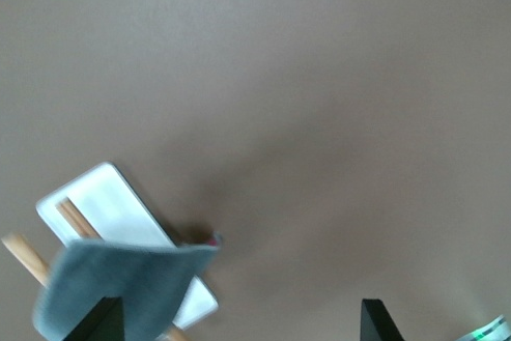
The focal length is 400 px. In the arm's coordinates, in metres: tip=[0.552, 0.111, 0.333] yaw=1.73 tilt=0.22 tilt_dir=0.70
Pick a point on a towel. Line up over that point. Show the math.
Towel: at (111, 288)
Where the gripper would land: (228, 128)
Offset right in the picture ≈ -0.121 m
Offset up in the picture ≈ -0.124 m
Picture right, in the arm's axes = (cos(yaw), sin(yaw)) = (cos(1.73), sin(1.73)) = (-0.159, 0.987)
Picture up, in the arm's axes = (-sin(yaw), cos(yaw)) = (-0.987, -0.159)
Move = offset right × picture right + offset up × picture up = -0.121 × (-0.159, 0.987) + (-0.124) × (-0.987, -0.159) = (0.142, -0.100) m
Target = tip + move = (0.552, 0.111) + (0.142, -0.100) = (0.694, 0.011) m
Distance to move = √(0.142² + (-0.100)²) = 0.174 m
Lined up before moving (within 0.02 m)? 0.174 ≥ 0.02, so no
